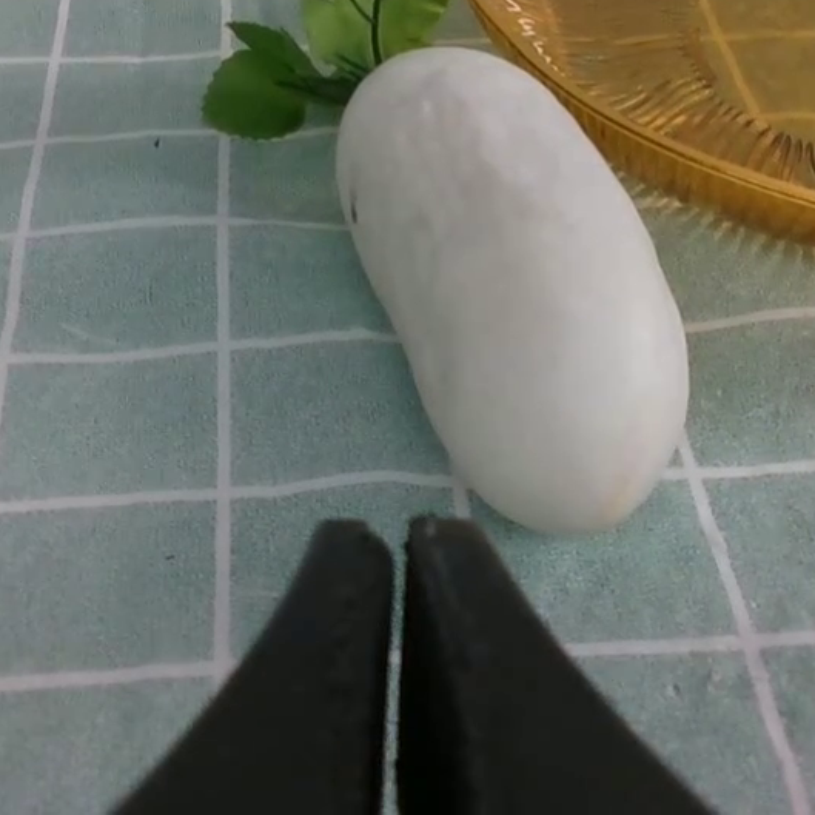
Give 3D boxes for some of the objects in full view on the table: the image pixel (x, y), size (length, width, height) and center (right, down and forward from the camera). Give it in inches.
1. white radish: [529, 299], [4.2, 1.7, 2.0], [0.7, -0.8, 10.8] in

